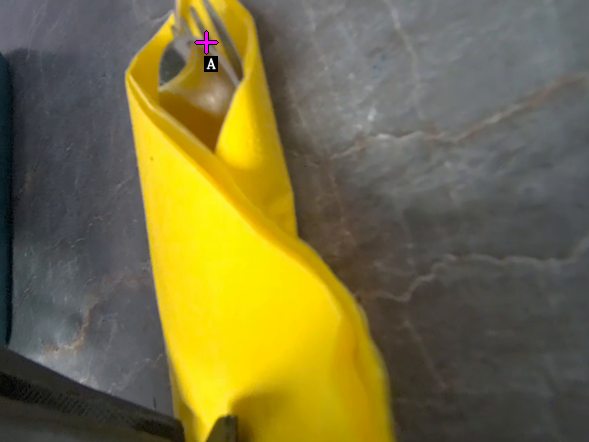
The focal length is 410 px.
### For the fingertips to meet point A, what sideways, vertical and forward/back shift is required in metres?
left 0.016, then up 0.073, then forward 0.062

